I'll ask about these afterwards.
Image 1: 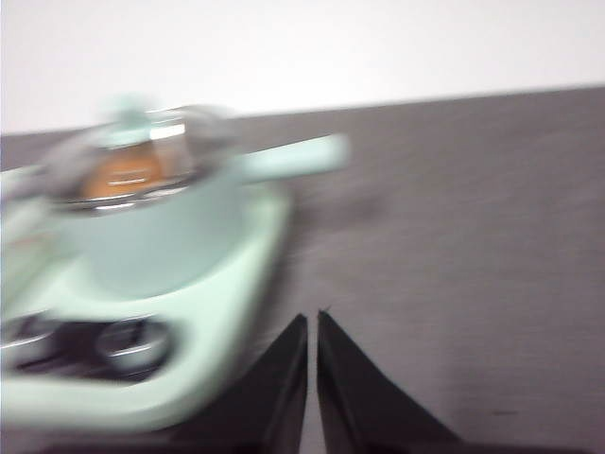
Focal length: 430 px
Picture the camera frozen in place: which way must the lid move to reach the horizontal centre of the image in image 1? Right.
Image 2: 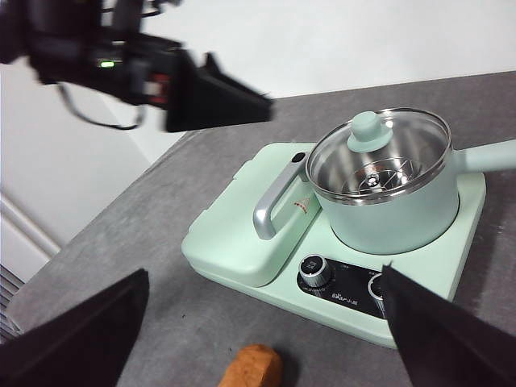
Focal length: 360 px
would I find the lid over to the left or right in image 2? Right.
